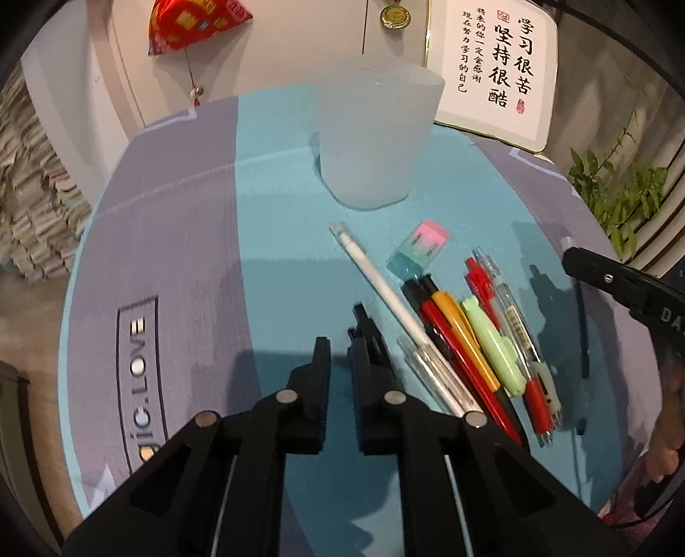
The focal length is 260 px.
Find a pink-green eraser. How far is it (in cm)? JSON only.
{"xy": [420, 249], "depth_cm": 15.5}
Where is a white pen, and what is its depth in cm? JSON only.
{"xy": [381, 283], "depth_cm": 15.1}
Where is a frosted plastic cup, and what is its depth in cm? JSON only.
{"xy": [377, 137], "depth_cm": 13.0}
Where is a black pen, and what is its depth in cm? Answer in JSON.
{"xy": [368, 330], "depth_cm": 13.7}
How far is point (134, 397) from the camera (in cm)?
10.8
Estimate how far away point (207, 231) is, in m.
0.167
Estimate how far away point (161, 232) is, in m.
0.164
